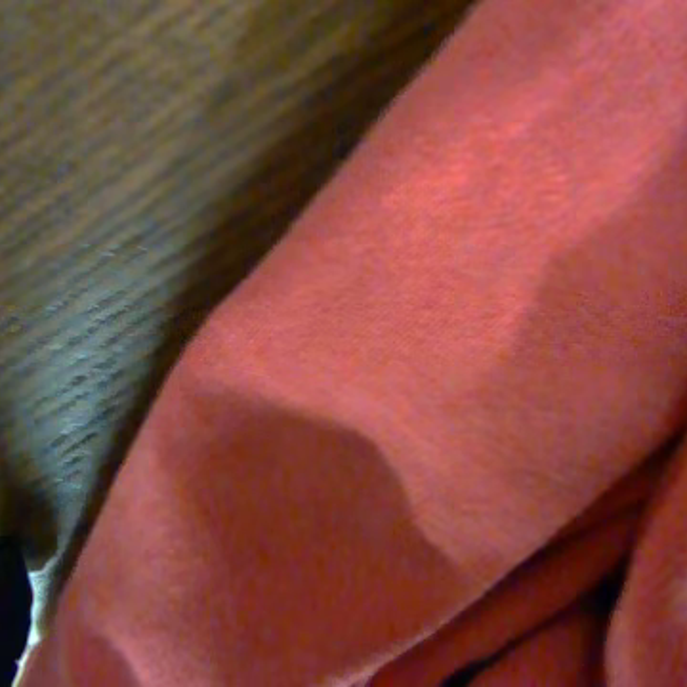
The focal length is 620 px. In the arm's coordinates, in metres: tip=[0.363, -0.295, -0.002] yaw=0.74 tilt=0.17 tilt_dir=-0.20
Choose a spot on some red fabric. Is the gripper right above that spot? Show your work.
Red fabric: at (481, 333)
Where the gripper would land: (326, 564)
Offset right in the picture ≈ 0.017 m
Offset up in the picture ≈ 0.044 m
Picture right, in the arm's axes = (cos(yaw), sin(yaw)) = (cos(0.74), sin(0.74)) = (0.738, 0.674)
Picture up, in the arm's axes = (-sin(yaw), cos(yaw)) = (-0.674, 0.738)
Move = offset right × picture right + offset up × picture up = 0.017 × (0.738, 0.674) + 0.044 × (-0.674, 0.738) = (-0.017, 0.044) m
New position = tip + move = (0.363, -0.295) + (-0.017, 0.044) = (0.346, -0.251) m
Distance to move = √((-0.017)² + 0.044²) = 0.047 m
Lined up (within 0.02 m)? 0.047 ≥ 0.02, so no
